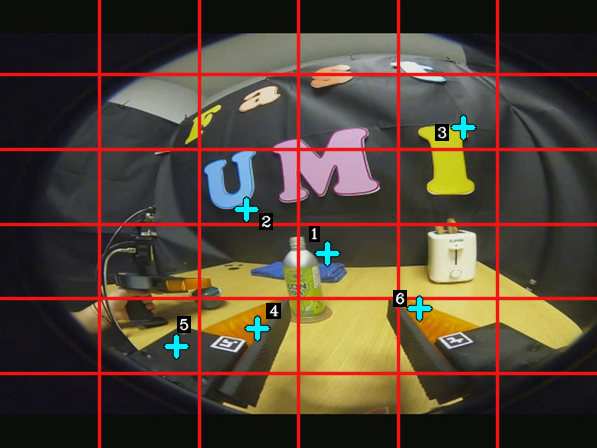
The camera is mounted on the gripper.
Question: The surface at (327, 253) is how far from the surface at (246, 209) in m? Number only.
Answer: 0.427

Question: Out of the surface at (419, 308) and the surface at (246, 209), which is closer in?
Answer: surface at (419, 308)

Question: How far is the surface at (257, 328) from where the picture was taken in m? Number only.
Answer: 0.101

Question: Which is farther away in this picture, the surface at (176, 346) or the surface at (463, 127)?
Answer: surface at (463, 127)

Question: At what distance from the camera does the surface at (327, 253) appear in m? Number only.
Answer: 0.759

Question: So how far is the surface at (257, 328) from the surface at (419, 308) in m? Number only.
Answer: 0.105

